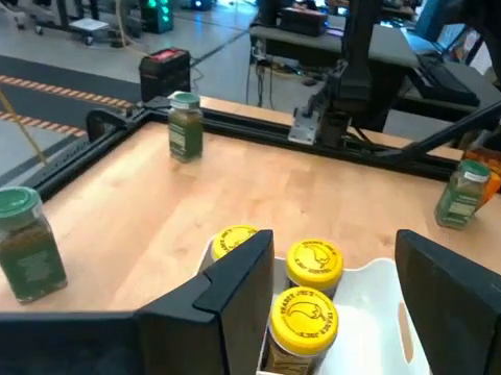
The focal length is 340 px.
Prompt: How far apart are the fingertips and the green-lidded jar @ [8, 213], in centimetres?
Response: ~30.1 cm

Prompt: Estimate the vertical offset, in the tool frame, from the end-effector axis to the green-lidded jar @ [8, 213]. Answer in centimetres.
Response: down by 5.6 cm

